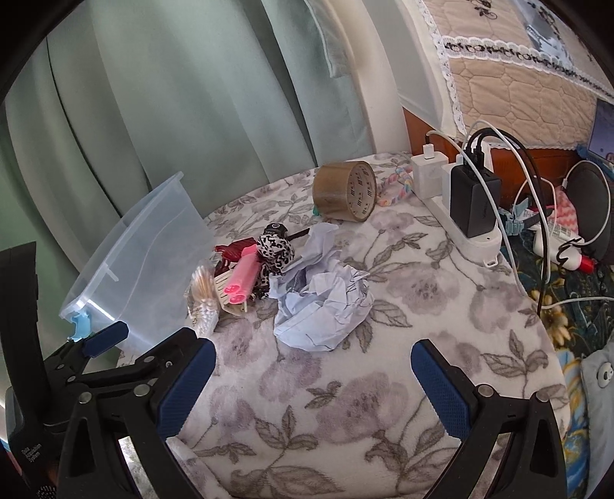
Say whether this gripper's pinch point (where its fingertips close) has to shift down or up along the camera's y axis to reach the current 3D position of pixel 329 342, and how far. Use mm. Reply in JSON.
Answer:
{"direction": "down", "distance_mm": 26}

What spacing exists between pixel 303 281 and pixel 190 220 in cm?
29.2

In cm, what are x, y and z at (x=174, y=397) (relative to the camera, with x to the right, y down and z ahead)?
(-4.9, 4.6, 6.5)

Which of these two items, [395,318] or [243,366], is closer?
[395,318]

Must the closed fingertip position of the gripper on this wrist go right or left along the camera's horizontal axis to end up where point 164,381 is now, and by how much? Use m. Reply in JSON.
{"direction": "left", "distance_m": 0.056}

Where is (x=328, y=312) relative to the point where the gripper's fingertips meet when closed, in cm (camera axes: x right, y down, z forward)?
(1.3, -0.3, 5.9)

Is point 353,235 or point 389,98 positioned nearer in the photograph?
point 353,235

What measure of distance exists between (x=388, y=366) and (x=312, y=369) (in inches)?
2.77

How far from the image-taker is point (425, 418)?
139 millimetres

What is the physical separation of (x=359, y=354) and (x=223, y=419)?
0.155 meters

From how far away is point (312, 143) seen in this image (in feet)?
1.448

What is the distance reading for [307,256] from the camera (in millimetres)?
199

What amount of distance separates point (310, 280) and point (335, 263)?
28 mm

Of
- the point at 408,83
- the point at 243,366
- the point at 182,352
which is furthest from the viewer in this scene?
the point at 408,83

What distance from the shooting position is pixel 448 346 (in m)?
0.169

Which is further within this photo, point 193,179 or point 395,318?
point 193,179

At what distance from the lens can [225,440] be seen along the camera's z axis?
0.178 meters

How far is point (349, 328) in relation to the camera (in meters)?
0.194

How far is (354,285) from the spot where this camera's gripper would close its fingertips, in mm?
73

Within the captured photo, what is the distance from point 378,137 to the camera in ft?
1.476

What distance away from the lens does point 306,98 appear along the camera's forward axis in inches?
14.05

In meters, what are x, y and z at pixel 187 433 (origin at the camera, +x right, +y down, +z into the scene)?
(-0.141, 0.186, 0.192)

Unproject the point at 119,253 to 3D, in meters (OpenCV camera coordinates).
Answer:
(-0.234, -0.021, 0.217)

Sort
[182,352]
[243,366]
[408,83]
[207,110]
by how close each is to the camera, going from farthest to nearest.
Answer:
[207,110]
[408,83]
[243,366]
[182,352]

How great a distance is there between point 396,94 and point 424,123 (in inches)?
5.92

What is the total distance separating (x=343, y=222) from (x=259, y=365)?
0.225 meters

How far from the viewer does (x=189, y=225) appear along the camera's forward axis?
382 millimetres
